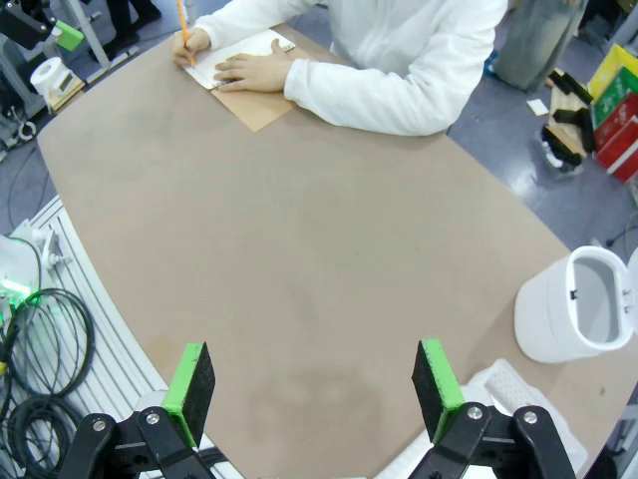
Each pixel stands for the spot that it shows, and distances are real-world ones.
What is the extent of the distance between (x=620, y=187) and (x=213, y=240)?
7.715ft

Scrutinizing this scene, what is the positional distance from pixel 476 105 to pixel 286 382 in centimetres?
192.6

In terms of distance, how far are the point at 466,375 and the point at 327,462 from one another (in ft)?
0.715

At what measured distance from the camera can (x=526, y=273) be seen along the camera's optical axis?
503 mm

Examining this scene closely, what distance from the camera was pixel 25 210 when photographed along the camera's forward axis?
152.5 centimetres

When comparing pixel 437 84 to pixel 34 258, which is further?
pixel 34 258

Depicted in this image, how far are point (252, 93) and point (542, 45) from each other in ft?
5.863

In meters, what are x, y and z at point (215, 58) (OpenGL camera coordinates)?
(-0.213, 0.389, -0.660)

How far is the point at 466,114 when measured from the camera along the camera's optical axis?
1.787m

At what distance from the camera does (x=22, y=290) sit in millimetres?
574

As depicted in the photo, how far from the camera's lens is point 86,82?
1.887 meters

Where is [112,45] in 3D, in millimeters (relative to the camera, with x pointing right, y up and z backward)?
(-1475, 1434, -2003)

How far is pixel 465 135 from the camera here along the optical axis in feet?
5.672

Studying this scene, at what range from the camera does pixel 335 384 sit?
1.453ft

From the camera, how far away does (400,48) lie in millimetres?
606

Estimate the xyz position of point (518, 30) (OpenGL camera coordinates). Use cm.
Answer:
(110.8, 119.7, -153.5)

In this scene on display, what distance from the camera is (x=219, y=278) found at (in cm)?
49.3

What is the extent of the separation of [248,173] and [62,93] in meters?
1.608

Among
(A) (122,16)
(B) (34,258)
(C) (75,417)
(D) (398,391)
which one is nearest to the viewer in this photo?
(D) (398,391)

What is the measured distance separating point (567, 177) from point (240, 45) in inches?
72.26

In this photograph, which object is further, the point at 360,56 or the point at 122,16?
the point at 122,16

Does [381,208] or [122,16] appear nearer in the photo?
[381,208]

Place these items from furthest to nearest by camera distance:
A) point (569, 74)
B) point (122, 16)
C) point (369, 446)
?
point (569, 74) → point (122, 16) → point (369, 446)
